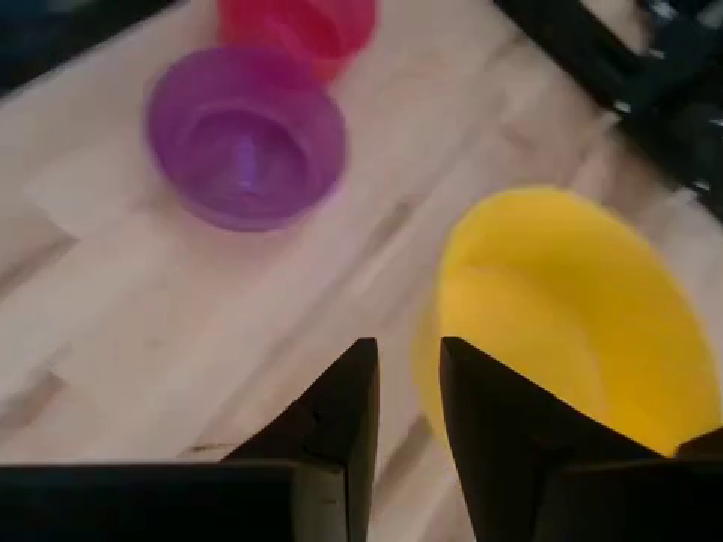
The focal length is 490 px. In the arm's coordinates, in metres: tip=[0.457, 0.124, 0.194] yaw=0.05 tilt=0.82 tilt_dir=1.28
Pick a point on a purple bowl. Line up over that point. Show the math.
Purple bowl: at (247, 127)
Going straight down, the gripper lands at: (269, 433)
Gap right in the image ≈ -0.034 m
Gap up in the image ≈ 0.200 m
Image right, in the arm's axes = (cos(yaw), sin(yaw)) = (cos(0.05), sin(0.05)) = (0.999, 0.050)
Image up, in the arm's axes = (-sin(yaw), cos(yaw)) = (-0.050, 0.999)
Move = gap right * image right + gap up * image up = -0.034 * (0.999, 0.050) + 0.200 * (-0.050, 0.999) = (-0.044, 0.198) m
Goal = tip + move = (0.457, 0.124) + (-0.044, 0.198) = (0.413, 0.322) m
Distance to move = sqrt((-0.044)^2 + 0.198^2) = 0.203 m
Already lined up (within 0.02 m)? 0.203 >= 0.02, so no
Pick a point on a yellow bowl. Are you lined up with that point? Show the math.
Yellow bowl: at (559, 295)
Going straight down, the gripper lands at: (269, 433)
Gap right in the image ≈ 0.106 m
Gap up in the image ≈ 0.053 m
Image right, in the arm's axes = (cos(yaw), sin(yaw)) = (cos(0.05), sin(0.05)) = (0.999, 0.050)
Image up, in the arm's axes = (-sin(yaw), cos(yaw)) = (-0.050, 0.999)
Move = gap right * image right + gap up * image up = 0.106 * (0.999, 0.050) + 0.053 * (-0.050, 0.999) = (0.103, 0.058) m
Goal = tip + move = (0.457, 0.124) + (0.103, 0.058) = (0.560, 0.182) m
Distance to move = sqrt(0.103^2 + 0.058^2) = 0.118 m
Lined up (within 0.02 m)? 0.118 >= 0.02, so no
